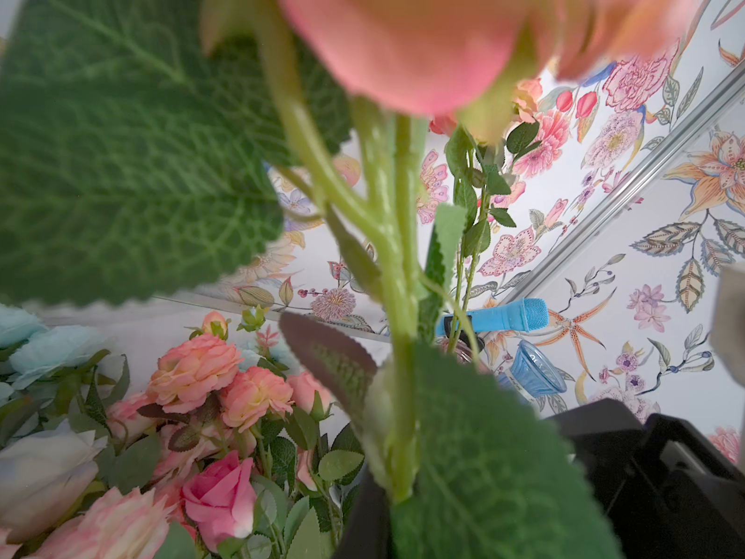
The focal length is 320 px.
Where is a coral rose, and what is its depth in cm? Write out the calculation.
Pixel: (199, 366)
Edges: (174, 347), (208, 392)
Apparent size = sqrt((208 - 174)^2 + (392 - 347)^2) = 56 px
Real size ≈ 4.7 cm
Depth = focal length * real size / apparent size = 320 * 4.7 / 56 = 26.9 cm
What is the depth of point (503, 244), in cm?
72.0
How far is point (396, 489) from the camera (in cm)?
6.9
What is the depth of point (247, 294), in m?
0.516
